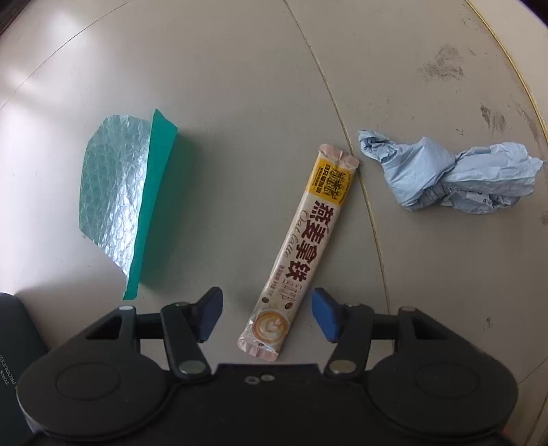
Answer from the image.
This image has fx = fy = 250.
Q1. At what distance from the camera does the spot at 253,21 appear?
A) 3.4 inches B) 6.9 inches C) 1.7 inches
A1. B)

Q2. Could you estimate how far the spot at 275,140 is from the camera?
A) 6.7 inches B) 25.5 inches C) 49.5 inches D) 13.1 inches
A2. A)

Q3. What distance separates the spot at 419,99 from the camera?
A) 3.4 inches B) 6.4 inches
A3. B)

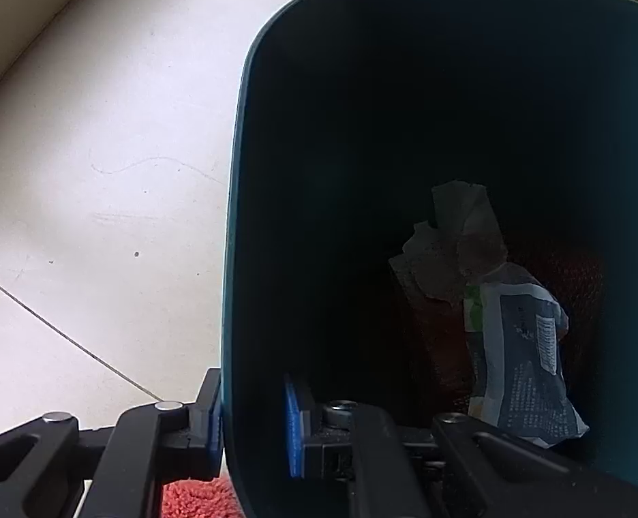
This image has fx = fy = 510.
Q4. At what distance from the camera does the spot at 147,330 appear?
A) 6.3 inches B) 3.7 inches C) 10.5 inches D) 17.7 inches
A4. D)

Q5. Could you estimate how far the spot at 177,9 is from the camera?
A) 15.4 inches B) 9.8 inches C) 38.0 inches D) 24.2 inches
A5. D)

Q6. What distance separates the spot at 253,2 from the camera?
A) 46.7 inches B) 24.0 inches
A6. B)

